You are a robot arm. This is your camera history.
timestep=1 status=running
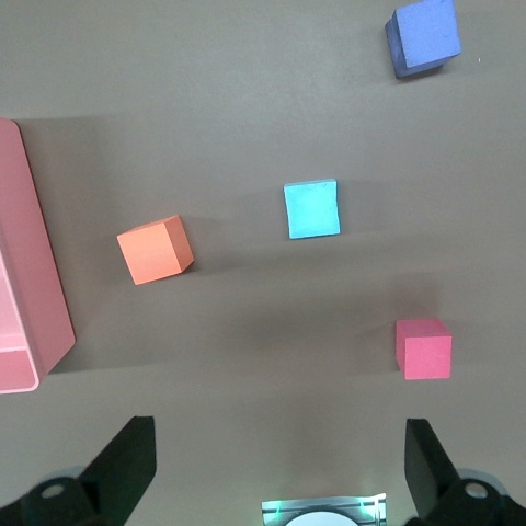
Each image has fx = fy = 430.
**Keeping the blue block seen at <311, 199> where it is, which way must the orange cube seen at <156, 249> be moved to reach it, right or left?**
Right.

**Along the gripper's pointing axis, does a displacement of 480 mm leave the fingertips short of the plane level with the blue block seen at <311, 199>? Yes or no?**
No.

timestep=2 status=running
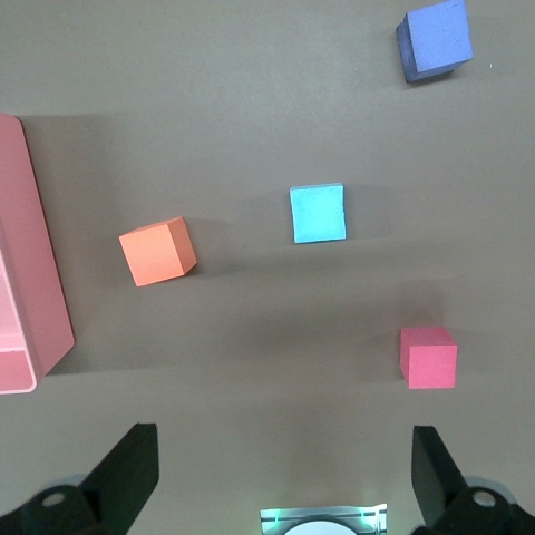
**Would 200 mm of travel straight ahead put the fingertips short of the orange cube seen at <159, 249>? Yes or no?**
Yes.

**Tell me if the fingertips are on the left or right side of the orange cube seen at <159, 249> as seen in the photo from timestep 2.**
Right.

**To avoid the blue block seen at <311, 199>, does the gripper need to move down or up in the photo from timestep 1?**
Down.

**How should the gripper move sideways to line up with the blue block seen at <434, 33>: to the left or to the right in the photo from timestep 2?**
Right.

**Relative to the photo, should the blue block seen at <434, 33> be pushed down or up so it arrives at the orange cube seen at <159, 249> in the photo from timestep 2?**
Down.

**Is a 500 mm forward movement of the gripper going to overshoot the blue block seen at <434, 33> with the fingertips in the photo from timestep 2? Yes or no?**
Yes.

